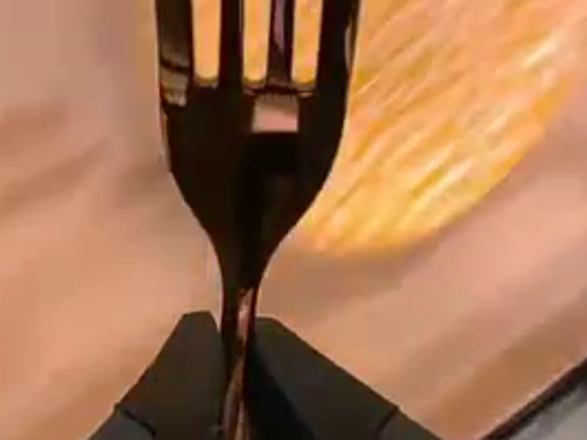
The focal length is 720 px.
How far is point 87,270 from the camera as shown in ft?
0.758

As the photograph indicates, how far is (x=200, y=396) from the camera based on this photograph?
0.246 feet

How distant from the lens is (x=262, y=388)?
0.084 metres

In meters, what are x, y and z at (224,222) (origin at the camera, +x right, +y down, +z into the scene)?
(-0.010, 0.000, 0.097)

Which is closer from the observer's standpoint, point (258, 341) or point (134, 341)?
point (258, 341)

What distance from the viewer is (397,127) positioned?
301mm

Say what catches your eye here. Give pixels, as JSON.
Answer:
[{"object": "fork", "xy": [244, 151]}]

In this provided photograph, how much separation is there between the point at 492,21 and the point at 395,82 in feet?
0.183

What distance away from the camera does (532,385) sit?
17.29 inches

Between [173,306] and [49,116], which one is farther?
[173,306]

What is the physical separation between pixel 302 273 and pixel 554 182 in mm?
158

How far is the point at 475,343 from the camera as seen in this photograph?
38.7cm

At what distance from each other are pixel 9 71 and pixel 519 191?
0.839 feet

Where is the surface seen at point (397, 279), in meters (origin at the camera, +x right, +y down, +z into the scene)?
(0.044, 0.027, 0.333)

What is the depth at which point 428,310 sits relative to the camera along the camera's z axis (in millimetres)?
354

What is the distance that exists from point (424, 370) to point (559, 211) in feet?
0.357

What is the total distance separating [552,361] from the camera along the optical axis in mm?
444

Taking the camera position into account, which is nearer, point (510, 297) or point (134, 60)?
point (134, 60)
